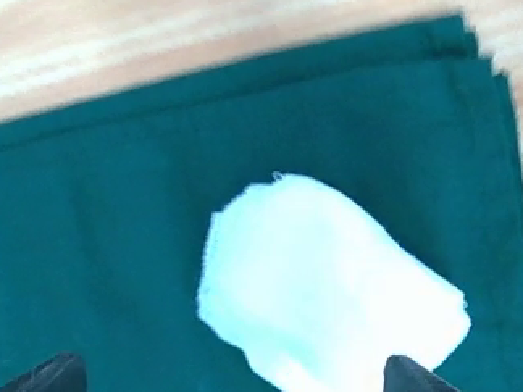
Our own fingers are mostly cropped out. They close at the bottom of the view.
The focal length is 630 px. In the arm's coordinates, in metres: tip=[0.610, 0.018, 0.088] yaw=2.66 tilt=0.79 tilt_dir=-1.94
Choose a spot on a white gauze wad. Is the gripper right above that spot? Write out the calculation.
White gauze wad: pixel (307, 286)
Going straight down, the gripper lands at: (250, 347)
Gap right in the picture: about 0.017 m
Gap up in the picture: about 0.019 m
Picture right, in the arm's axes = (cos(yaw), sin(yaw)) = (cos(2.66), sin(2.66)) = (-0.886, 0.463)
Picture up, in the arm's axes = (-sin(yaw), cos(yaw)) = (-0.463, -0.886)
Move = gap right * picture right + gap up * picture up = 0.017 * (-0.886, 0.463) + 0.019 * (-0.463, -0.886) = (-0.024, -0.009) m
New position = tip + move = (0.610, 0.018) + (-0.024, -0.009) = (0.586, 0.009) m
Length of the move = sqrt((-0.024)^2 + (-0.009)^2) = 0.026 m
Lined up (within 0.02 m)? 0.026 >= 0.02, so no
